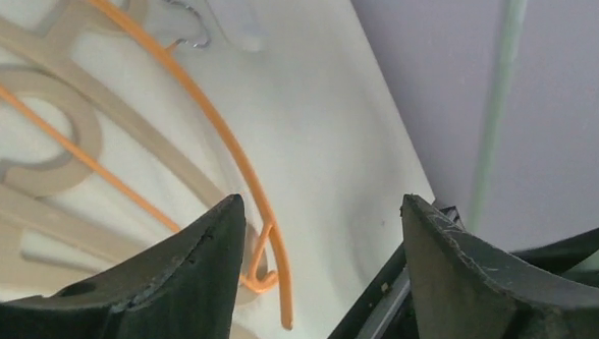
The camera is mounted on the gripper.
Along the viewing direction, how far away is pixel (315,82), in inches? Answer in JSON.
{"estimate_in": 21}
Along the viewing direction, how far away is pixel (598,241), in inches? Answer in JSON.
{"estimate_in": 9}
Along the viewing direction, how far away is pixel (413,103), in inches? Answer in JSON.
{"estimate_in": 29}
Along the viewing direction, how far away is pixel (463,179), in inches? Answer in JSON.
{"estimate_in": 29}
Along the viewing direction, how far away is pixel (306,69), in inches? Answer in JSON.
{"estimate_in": 21}
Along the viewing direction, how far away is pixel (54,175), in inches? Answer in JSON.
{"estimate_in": 11}
